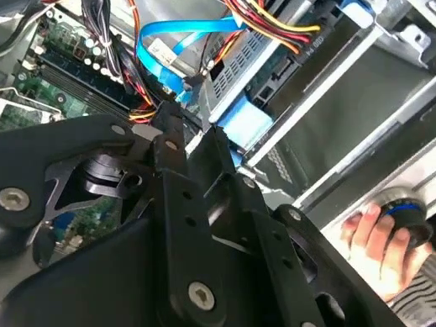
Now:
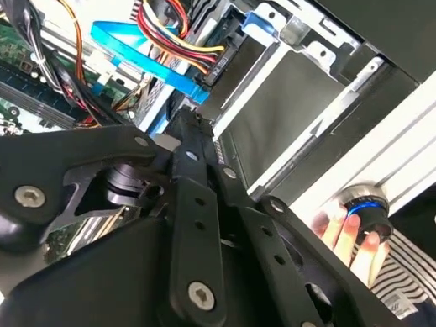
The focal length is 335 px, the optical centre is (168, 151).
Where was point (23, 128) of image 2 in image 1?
[67, 116]
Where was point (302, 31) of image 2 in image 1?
[395, 16]
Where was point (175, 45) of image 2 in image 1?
[268, 23]
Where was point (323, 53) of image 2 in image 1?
[417, 37]
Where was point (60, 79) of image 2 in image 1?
[121, 64]
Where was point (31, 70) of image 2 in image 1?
[84, 56]
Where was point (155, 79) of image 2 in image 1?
[221, 66]
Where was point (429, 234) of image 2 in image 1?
out of view
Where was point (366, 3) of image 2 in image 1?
out of view
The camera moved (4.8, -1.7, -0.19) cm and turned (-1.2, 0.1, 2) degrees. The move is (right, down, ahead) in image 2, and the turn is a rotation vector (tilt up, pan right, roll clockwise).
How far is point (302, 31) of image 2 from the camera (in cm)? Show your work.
In image 1: (395, 16)
Lens distortion: too large to triangulate
Estimated depth ≈ 18.0 cm
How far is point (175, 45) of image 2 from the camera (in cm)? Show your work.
In image 1: (268, 23)
Lens distortion: small
Without the rotation = (268, 23) rotated by (1.2, -0.1, -2) degrees = (264, 12)
Shift in x = 264 - 175 = 89 px
Pixels from centre = 264 - 168 = 96 px
Depth = (focal length · move right - pixels from centre · move ahead) / shift = (335 · 4.8 - 96 · (-0.19)) / 89 = (1608 - (-18.24)) / 89 = 1626.24 / 89 = 18.3 cm
